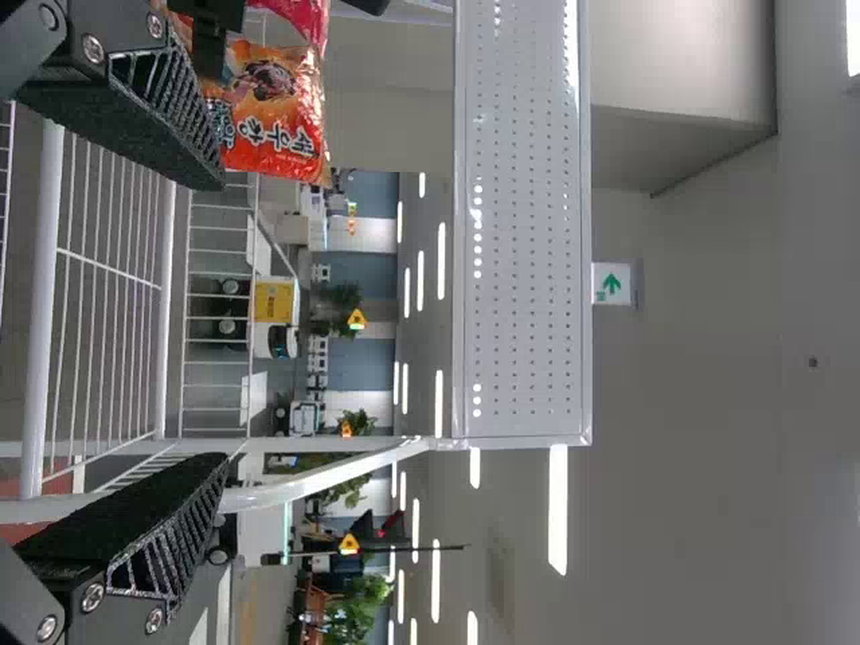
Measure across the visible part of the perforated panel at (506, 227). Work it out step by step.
Real span ≈ 18.9 cm
Edges: (454, 227), (590, 227)
Span in the image = 590 - 454 = 136 px
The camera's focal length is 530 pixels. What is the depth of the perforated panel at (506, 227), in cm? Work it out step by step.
Depth = focal length * real span / span in the image = 530 * 18.9 / 136 = 73.7 cm
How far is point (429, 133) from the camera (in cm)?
203.5
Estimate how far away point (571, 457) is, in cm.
346.4
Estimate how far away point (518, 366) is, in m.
0.689
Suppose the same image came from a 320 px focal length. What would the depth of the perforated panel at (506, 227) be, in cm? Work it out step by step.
Depth = focal length * real span / span in the image = 320 * 18.9 / 136 = 44.5 cm
